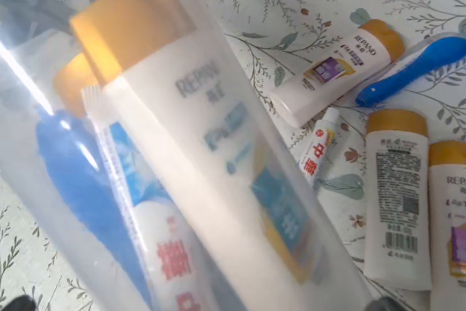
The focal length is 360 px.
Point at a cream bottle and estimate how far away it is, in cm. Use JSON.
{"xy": [395, 130], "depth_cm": 27.6}
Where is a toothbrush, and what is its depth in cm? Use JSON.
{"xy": [445, 49], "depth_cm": 30.4}
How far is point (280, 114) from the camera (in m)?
0.32
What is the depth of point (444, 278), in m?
0.23
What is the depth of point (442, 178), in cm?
25.5
